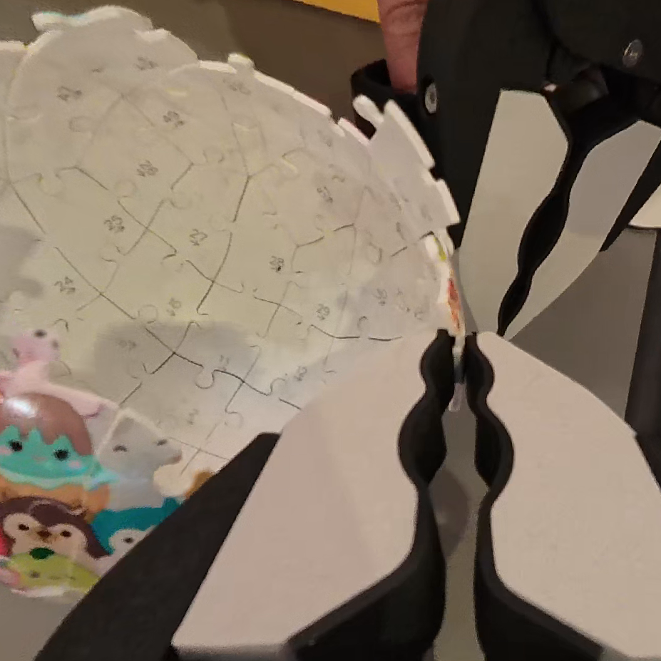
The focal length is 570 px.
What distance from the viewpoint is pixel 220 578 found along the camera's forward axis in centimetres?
7.3

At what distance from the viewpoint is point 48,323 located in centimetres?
16.7

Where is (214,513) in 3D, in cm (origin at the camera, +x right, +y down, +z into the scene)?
(-1.5, 2.6, 8.3)

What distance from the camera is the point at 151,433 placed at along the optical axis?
94 mm

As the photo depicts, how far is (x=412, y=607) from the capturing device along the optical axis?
6.6 centimetres

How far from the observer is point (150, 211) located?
0.169 m

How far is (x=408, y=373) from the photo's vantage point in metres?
0.107

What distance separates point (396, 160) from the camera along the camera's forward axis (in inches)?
5.36

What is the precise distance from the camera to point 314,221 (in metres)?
0.164

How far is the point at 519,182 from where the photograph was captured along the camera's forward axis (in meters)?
0.143
